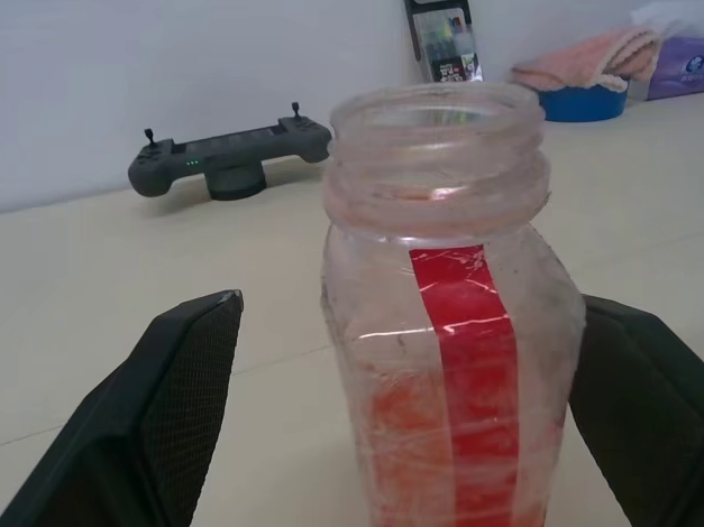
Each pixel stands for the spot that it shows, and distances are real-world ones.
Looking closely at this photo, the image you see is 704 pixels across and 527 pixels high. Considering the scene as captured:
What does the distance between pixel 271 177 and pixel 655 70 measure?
54.7 cm

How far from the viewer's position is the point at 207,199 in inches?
19.59

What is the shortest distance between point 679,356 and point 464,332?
0.104ft

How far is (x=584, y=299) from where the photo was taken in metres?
0.08

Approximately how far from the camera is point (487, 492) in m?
0.08

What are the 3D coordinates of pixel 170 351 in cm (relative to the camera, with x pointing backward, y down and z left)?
(-6.7, 1.3, 2.8)

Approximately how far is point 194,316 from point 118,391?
0.064 ft

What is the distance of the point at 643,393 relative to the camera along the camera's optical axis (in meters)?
0.07

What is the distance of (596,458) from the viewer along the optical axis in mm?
77

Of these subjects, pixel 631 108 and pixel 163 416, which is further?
pixel 631 108

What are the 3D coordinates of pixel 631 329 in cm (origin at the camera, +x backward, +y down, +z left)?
(-7.2, 1.1, -4.6)

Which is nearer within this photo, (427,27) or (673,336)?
(673,336)

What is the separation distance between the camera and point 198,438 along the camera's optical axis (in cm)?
7.3

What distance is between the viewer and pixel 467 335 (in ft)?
0.24

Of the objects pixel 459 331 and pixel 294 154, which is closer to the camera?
pixel 459 331

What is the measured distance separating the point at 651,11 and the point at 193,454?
2.645 feet

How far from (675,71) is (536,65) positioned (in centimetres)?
19.6

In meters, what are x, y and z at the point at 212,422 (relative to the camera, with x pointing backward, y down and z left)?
(-0.081, 0.029, 0.025)

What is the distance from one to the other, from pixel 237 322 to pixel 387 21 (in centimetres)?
58.3

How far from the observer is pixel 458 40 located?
1.865 feet

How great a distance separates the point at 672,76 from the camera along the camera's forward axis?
1.996 feet
